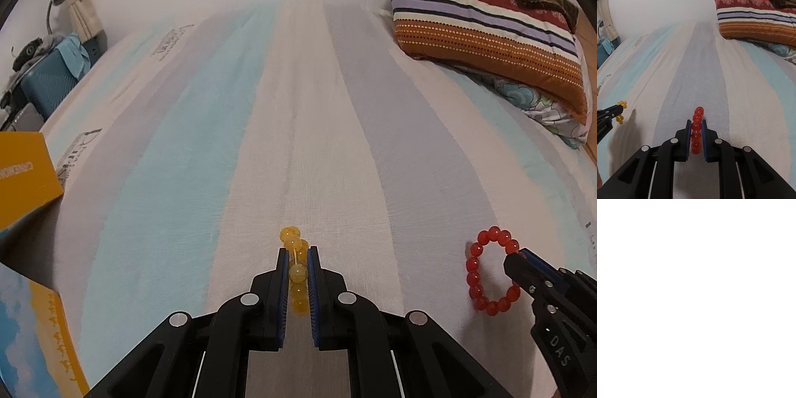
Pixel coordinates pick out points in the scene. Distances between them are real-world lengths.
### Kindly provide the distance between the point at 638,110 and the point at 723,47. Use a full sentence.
The direct distance between the point at 638,110 and the point at 723,47 works out to 0.429 m.

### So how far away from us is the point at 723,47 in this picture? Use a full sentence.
In this image, the depth of the point at 723,47 is roughly 0.387 m.

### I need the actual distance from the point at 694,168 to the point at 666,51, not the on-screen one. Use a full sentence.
In the real scene, the point at 694,168 and the point at 666,51 are separated by 0.479 m, point to point.

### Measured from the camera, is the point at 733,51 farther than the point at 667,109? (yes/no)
Yes

